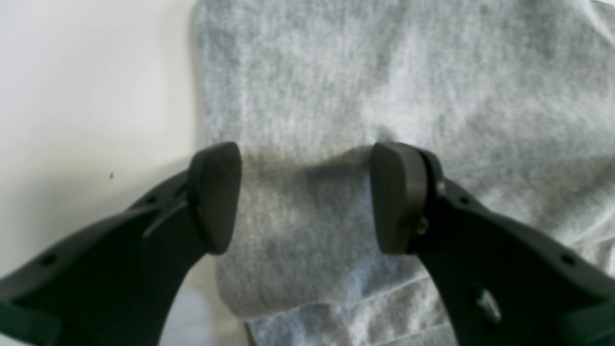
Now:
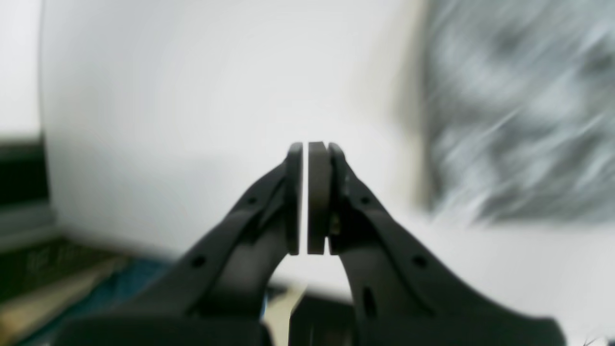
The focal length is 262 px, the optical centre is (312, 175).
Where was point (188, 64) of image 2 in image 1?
out of view
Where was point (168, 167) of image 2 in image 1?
out of view
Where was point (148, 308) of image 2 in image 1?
on the gripper
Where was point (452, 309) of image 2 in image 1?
on the gripper
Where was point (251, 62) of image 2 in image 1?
out of view
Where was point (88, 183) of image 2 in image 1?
out of view
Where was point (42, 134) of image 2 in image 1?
out of view
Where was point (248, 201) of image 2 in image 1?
on the gripper
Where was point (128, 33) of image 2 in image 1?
out of view
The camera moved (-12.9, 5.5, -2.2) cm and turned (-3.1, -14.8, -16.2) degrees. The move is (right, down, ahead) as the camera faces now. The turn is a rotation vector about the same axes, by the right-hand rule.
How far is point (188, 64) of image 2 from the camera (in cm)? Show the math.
Same point in image 1: out of view, so can't triangulate
Estimated depth ≈ 26.5 cm
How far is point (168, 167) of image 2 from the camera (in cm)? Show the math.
Same point in image 1: out of view, so can't triangulate
Estimated depth ≈ 29.7 cm
